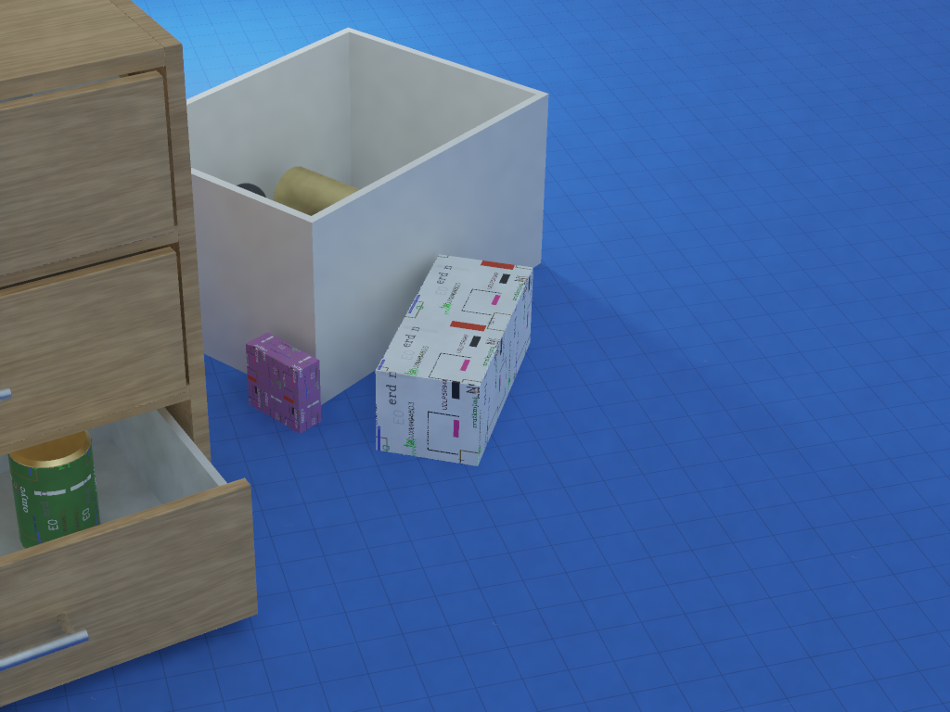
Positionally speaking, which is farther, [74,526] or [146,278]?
[74,526]

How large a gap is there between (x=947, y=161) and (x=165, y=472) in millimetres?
1236

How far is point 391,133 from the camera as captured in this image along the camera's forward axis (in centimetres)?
225.8

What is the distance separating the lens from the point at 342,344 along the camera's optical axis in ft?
6.345

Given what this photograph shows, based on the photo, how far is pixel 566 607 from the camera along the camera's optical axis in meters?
1.672

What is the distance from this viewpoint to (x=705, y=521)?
5.856 ft

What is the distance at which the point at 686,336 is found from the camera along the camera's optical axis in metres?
2.071

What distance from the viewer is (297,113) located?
220.4 centimetres

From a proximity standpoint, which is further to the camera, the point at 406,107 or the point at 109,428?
the point at 406,107

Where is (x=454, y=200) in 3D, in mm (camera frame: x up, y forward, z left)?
(169, 2009, 23)

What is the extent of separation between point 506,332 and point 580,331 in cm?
19.9

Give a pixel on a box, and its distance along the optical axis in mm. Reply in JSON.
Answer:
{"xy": [284, 382], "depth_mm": 1877}

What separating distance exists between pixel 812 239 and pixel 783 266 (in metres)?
0.082

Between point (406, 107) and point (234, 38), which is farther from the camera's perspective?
point (234, 38)

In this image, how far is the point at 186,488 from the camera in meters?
1.677

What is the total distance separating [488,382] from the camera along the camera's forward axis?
1.842 meters

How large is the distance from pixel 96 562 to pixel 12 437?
0.140 m

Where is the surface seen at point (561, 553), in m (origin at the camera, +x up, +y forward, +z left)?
(-0.187, 1.738, -0.082)
